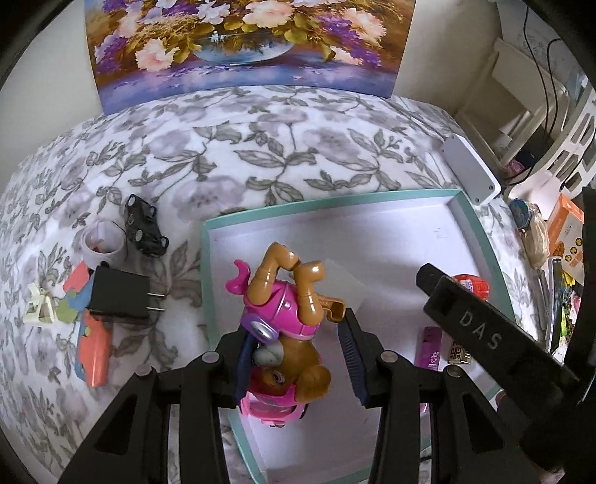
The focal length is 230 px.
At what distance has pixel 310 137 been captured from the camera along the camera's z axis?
26.6 cm

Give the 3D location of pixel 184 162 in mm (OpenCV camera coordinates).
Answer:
(-134, -112, 234)

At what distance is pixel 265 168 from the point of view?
0.239 metres

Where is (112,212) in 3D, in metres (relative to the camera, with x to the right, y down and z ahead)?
(-0.217, -0.051, 0.200)

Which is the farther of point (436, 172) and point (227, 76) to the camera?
point (227, 76)

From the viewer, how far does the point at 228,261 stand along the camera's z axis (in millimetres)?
190

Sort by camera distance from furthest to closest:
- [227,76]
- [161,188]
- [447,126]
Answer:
1. [447,126]
2. [227,76]
3. [161,188]

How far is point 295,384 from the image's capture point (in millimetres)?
92

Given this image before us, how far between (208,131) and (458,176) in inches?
14.59

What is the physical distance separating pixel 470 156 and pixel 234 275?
1.167 feet

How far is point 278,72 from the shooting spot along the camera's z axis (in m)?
0.303

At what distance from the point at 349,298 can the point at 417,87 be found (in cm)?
53.1

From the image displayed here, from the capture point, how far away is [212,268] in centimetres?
18.6

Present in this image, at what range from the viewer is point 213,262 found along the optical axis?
7.40 inches

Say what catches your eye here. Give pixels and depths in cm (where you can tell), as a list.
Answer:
- teal-rimmed tray (481, 231): 20.7 cm
- black plug adapter (119, 294): 13.9 cm
- toy dog (287, 317): 9.3 cm
- floral-patterned cloth (261, 149): 25.0 cm
- flower painting (242, 48)
- toy car (143, 227): 16.9 cm

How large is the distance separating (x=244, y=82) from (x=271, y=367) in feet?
1.395

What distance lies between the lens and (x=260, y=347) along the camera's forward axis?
94 mm

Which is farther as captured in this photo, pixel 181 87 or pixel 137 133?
pixel 181 87
